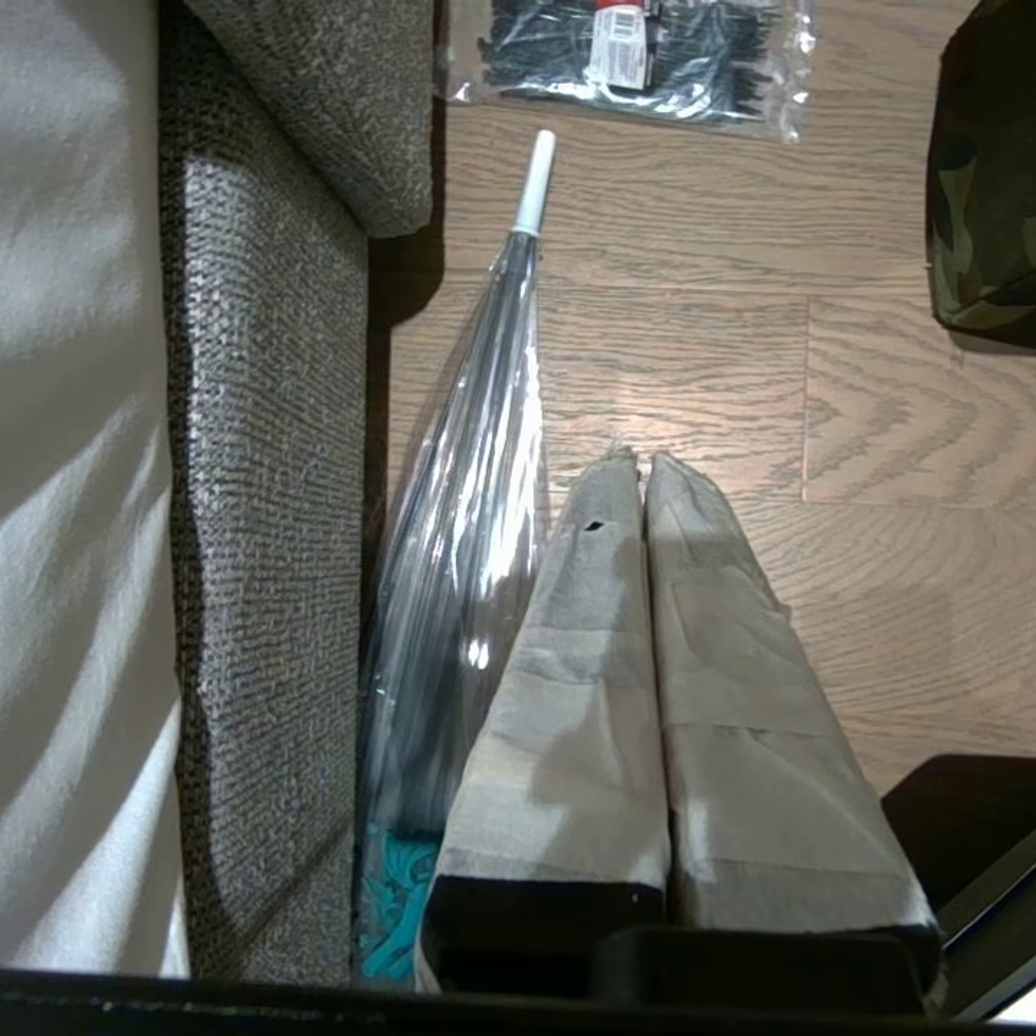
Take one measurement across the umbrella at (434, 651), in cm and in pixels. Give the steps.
Real size ≈ 42.0 cm
Opposite edges: (358, 947), (537, 259)
Size in the image = √((537 − 358)² + (947 − 259)²) = 711 px
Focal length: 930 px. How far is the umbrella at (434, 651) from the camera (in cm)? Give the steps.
Distance = focal length × real size ÷ size in the image = 930 × 42.0 ÷ 711 = 54.9 cm
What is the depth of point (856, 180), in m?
0.600
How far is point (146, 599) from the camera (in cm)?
25.4
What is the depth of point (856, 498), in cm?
59.6
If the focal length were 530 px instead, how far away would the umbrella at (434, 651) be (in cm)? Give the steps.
Distance = focal length × real size ÷ size in the image = 530 × 42.0 ÷ 711 = 31.3 cm
